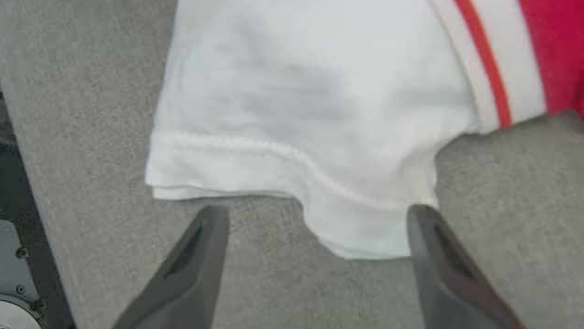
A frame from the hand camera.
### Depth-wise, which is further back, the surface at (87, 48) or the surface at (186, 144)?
Looks like the surface at (87, 48).

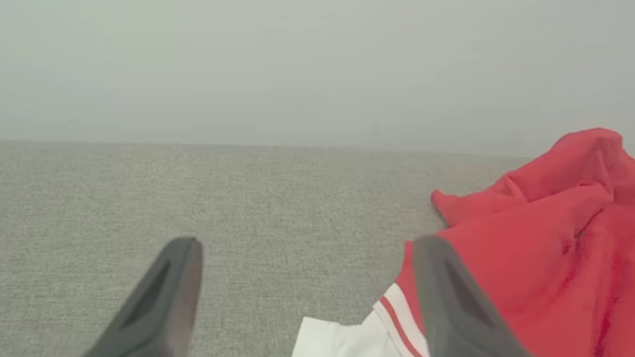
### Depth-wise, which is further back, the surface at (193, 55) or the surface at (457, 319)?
Looks like the surface at (193, 55).

